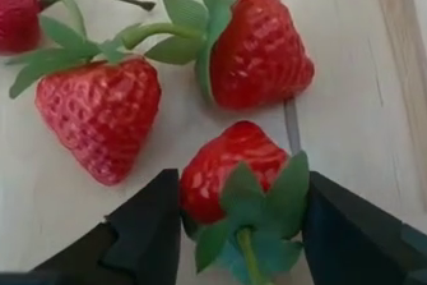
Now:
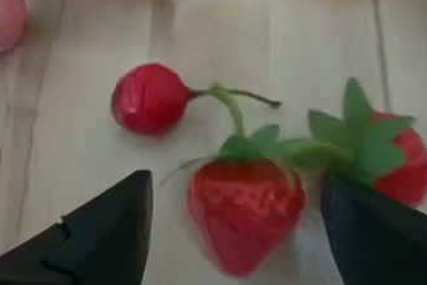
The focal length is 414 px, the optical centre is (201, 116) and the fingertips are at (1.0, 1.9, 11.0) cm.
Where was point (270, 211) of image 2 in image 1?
[103, 99]
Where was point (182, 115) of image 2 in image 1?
[38, 26]
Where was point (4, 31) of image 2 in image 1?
out of view
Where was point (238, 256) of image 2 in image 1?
[98, 160]
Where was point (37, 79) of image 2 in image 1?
out of view
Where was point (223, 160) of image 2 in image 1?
[71, 62]
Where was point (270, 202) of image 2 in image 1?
[103, 90]
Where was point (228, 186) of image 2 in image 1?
[67, 82]
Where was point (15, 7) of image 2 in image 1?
out of view
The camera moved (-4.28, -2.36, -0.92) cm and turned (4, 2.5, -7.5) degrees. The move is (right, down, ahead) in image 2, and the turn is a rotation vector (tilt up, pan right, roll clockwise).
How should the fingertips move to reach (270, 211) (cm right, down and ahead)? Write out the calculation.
In image 1: (103, 99)
Lens distortion: small
Corrected for the turn = (103, 99) rotated by (-4, -2.5, 7.5) degrees = (85, 114)
Parallax in x = 85 - 270 = -185 px
Pixels from centre = 85 - 201 = -116 px
Depth = (focal length · move right - pixels from centre · move ahead) / parallax = (414 · (-4.28) - (-116) · (-0.92)) / (-185) = (-1771.92 - 106.72) / (-185) = -1878.64 / (-185) = 10.2 cm
Right of the camera = (x - centre x) · depth / focal length = (270 - 201) · 10.2 / 414 = 1.7 cm
Down from the camera = (y - centre y) · depth / focal length = (211 - 116) · 10.2 / 414 = 2.3 cm
From the fingertips = (right, down, depth) - fingertips = (1.7, 2.3, 10.2) - (1.0, 1.9, 11.0) = (0.7, 0.4, -0.8) cm
Would closing now pinch that exact spot? yes
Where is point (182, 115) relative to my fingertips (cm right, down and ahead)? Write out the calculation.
In image 1: (38, 26)
Lens distortion: small
Corrected for the turn = (38, 26) rotated by (-4, -2.5, 7.5) degrees = (31, 33)
Parallax in x = 31 - 182 = -151 px
Pixels from centre = 31 - 201 = -170 px
Depth = (focal length · move right - pixels from centre · move ahead) / parallax = (414 · (-4.28) - (-170) · (-0.92)) / (-151) = (-1771.92 - 156.4) / (-151) = -1928.32 / (-151) = 12.8 cm
Right of the camera = (x - centre x) · depth / focal length = (182 - 201) · 12.8 / 414 = -0.6 cm
Down from the camera = (y - centre y) · depth / focal length = (115 - 116) · 12.8 / 414 = 0.0 cm
From the fingertips = (right, down, depth) - fingertips = (-0.6, 0.0, 12.8) - (1.0, 1.9, 11.0) = (-1.6, -1.9, 1.8) cm
Would closing now pinch that exact spot? no
